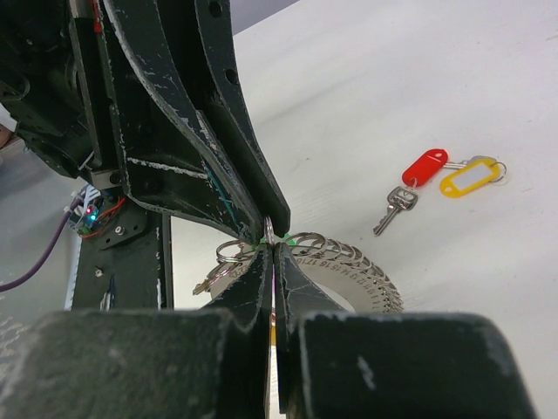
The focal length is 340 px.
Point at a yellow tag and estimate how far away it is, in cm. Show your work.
Pixel: (483, 170)
Endpoints: (443, 193), (494, 164)
Apparent size = √((494 − 443)² + (193 − 164)²) = 59 px
True size ≈ 4.7 cm
Distance = focal length × true size ÷ apparent size = 340 × 4.7 ÷ 59 = 27.1 cm
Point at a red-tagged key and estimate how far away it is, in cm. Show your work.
Pixel: (432, 161)
Endpoints: (417, 159), (432, 176)
Apparent size = √((432 − 417)² + (176 − 159)²) = 23 px
True size ≈ 2.1 cm
Distance = focal length × true size ÷ apparent size = 340 × 2.1 ÷ 23 = 31.0 cm
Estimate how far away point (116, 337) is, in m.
0.033
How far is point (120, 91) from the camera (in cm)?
15.0
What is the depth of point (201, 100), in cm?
16.3
